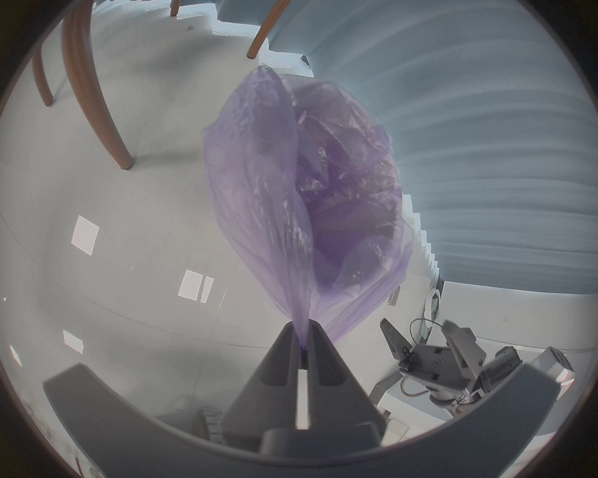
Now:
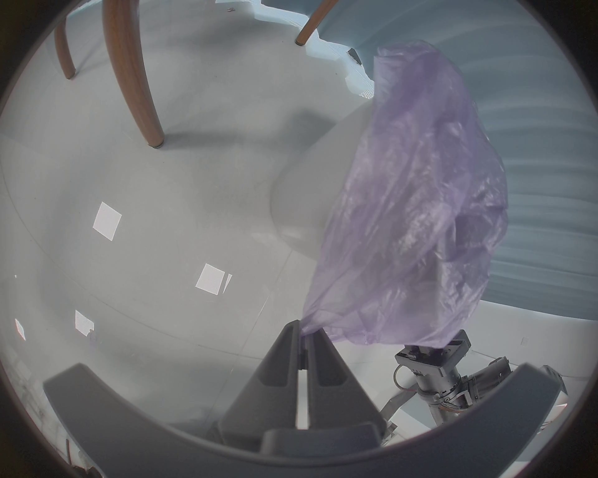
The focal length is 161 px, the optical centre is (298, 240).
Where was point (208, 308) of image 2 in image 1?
[180, 299]
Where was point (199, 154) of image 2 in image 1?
[164, 172]
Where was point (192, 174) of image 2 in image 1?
[159, 188]
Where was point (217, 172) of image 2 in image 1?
[180, 185]
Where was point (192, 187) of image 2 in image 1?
[159, 199]
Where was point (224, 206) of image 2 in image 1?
[186, 213]
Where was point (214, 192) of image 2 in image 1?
[178, 202]
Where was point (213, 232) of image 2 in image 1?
[179, 235]
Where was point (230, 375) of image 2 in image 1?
[205, 360]
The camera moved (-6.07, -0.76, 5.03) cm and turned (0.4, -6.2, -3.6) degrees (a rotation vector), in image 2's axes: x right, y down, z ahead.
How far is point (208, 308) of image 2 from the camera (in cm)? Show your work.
Same point in image 1: (180, 299)
Lens distortion: too large to triangulate
Depth: about 22.9 cm
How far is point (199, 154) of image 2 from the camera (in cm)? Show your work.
Same point in image 1: (164, 172)
Lens distortion: too large to triangulate
Depth: about 20.5 cm
